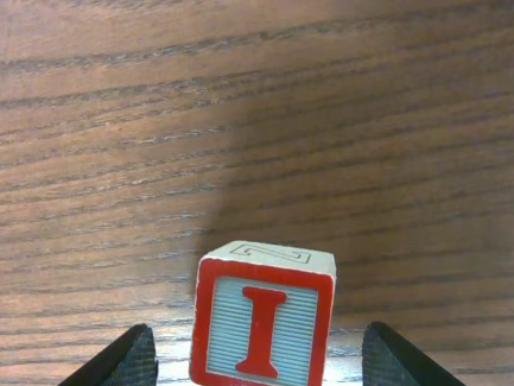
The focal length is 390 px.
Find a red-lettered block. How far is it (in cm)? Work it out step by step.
Position in the image: (264, 283)
Edges: (196, 313), (328, 330)
Span in pixels = sqrt((328 - 196)^2 + (330 - 313)^2) = 133 px
Actual span: about 2.7 cm
Distance = focal length * actual span / span in pixels = 390 * 2.7 / 133 = 7.9 cm
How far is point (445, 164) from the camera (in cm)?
10.3
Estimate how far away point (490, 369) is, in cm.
10.3
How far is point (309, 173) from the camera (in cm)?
11.0
